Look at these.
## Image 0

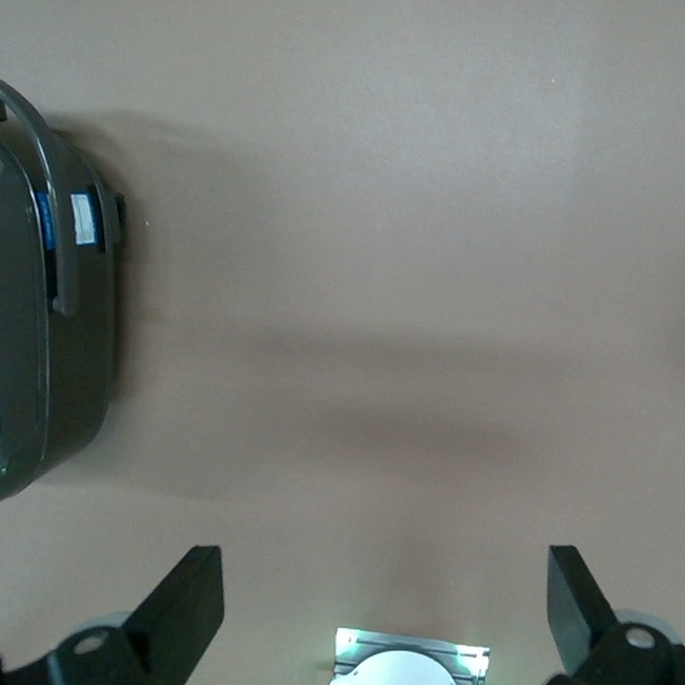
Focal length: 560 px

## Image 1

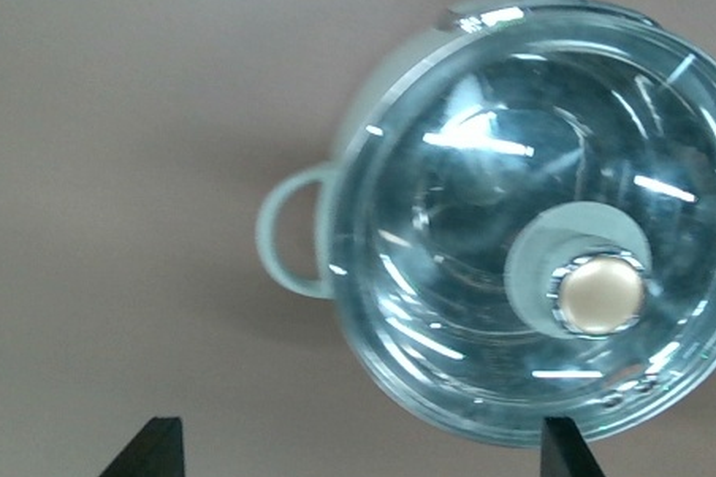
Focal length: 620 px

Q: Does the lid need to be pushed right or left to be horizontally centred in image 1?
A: left
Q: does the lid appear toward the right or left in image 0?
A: left
